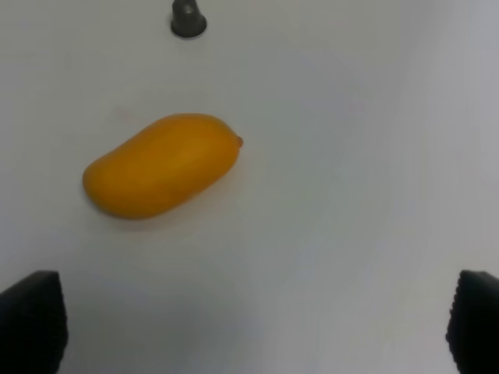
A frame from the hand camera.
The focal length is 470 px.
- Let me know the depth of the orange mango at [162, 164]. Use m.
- Approximately 0.340 m.
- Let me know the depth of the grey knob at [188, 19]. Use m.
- Approximately 0.445 m.
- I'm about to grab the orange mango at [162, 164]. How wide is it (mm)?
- I'd put it at 63 mm.
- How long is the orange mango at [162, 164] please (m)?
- About 0.115 m, I think.
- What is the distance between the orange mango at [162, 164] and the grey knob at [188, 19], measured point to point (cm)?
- Around 17.6 cm, point to point.
